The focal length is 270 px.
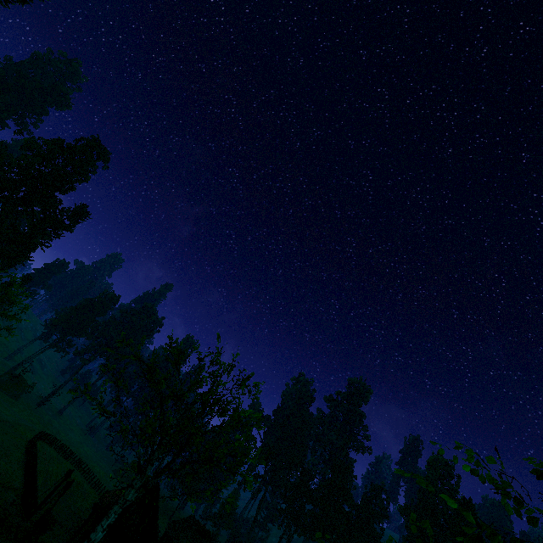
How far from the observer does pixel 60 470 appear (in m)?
40.0

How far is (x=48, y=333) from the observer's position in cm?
7988

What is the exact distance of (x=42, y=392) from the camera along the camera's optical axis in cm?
7819

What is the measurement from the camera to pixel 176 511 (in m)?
68.4

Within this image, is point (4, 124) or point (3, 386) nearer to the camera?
point (3, 386)

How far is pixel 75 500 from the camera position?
1555 inches

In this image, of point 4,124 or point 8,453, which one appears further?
point 4,124

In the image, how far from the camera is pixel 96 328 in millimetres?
77062

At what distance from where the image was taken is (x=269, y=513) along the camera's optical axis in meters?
78.6

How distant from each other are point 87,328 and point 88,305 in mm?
6844

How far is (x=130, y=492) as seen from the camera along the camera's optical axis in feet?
54.9

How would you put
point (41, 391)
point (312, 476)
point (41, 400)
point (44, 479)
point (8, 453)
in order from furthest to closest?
1. point (41, 391)
2. point (41, 400)
3. point (312, 476)
4. point (44, 479)
5. point (8, 453)

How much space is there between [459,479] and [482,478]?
9561 centimetres

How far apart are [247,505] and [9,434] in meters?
69.5

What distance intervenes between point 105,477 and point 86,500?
21.2 m

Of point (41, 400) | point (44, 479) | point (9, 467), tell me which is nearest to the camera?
point (9, 467)

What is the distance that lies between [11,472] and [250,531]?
179 ft

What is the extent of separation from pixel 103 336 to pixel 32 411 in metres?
23.1

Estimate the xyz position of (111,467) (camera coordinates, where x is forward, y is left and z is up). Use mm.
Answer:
(72375, 42633, -52133)

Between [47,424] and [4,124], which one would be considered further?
[4,124]

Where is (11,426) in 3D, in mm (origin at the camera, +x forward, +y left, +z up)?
(35688, 34182, -20353)

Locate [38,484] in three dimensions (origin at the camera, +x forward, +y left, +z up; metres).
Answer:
(33.22, 28.50, -26.11)

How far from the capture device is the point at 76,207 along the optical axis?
63.6 meters
